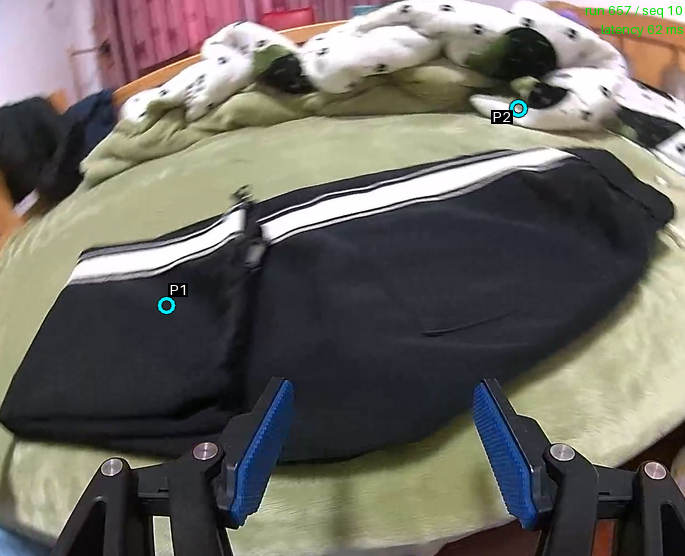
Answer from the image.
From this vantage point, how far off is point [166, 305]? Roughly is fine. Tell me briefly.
About 27 centimetres from the camera.
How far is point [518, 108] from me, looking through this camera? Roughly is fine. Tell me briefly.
Point [518, 108] sits about 57 centimetres away.
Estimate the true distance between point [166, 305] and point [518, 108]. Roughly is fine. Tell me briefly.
That's roughly 69 centimetres.
